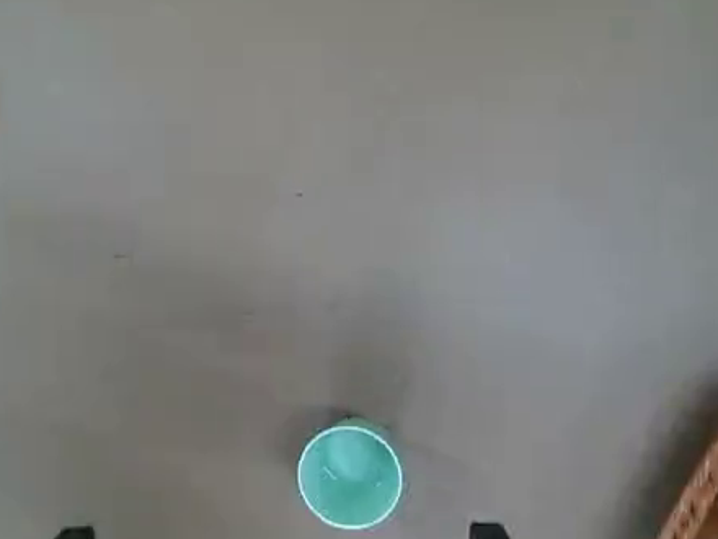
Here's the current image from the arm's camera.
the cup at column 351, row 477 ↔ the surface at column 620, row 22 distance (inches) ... 16.9
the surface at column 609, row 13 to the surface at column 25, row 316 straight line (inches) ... 22.5
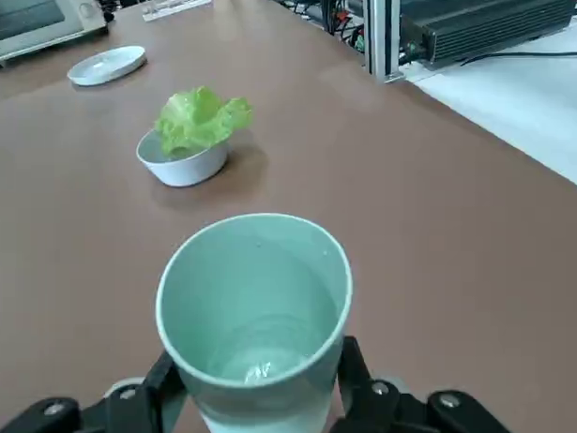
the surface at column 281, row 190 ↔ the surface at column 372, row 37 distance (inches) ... 11.8
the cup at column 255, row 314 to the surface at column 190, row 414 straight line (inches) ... 5.7
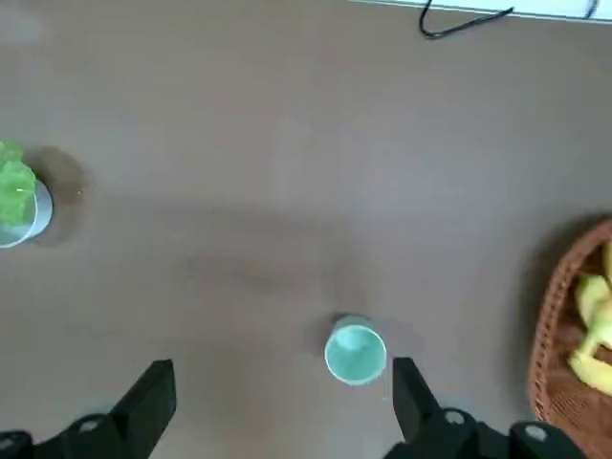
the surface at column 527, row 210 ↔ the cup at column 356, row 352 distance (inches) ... 12.4
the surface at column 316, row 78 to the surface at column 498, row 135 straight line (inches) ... 10.6
